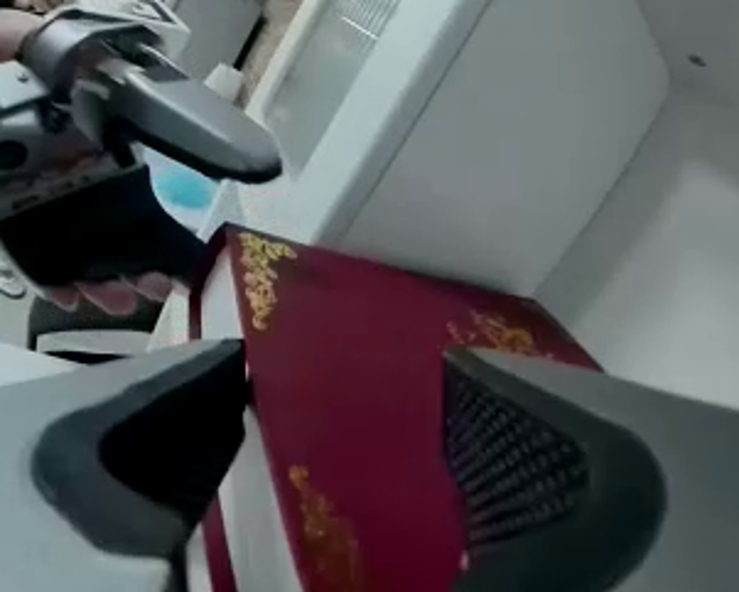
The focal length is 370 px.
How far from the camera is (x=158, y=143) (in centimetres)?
12.0

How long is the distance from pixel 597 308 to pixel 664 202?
0.11m

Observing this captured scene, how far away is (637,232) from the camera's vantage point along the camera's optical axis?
293 mm

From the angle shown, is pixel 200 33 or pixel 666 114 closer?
pixel 666 114

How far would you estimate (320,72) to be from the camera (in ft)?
0.90

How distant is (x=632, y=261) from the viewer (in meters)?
0.30

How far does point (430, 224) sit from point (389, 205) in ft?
0.12

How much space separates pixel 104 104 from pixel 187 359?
0.377 ft

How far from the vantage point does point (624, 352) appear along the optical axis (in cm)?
29.8

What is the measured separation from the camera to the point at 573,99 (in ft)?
0.69

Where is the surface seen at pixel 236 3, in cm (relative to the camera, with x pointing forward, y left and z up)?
(169.1, 81.6, 173.7)

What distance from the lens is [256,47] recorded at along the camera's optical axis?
1.81 m

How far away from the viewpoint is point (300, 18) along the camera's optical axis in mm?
322

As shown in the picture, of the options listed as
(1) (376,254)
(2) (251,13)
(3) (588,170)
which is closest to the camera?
(1) (376,254)

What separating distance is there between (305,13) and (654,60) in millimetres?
345

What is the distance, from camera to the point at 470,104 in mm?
185

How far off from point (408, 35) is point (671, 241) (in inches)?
10.80

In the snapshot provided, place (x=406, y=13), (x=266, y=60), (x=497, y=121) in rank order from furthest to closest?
1. (x=266, y=60)
2. (x=497, y=121)
3. (x=406, y=13)

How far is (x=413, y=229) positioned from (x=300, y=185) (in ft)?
0.26

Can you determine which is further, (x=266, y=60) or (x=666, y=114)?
(x=266, y=60)

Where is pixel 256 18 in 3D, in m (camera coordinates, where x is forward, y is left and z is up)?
(1.808, 0.711, 1.701)

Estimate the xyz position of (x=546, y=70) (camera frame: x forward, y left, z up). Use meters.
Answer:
(0.187, -0.113, 0.129)

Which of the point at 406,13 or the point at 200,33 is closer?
the point at 406,13
